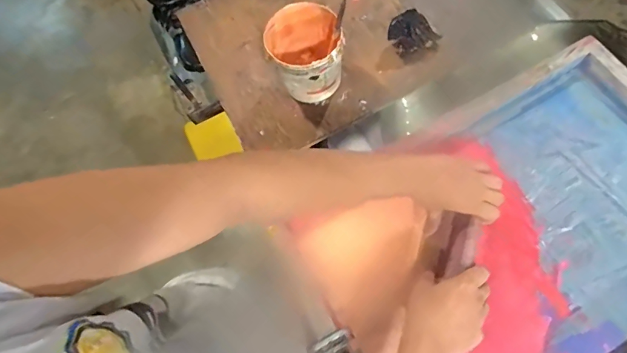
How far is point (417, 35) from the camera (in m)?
0.708
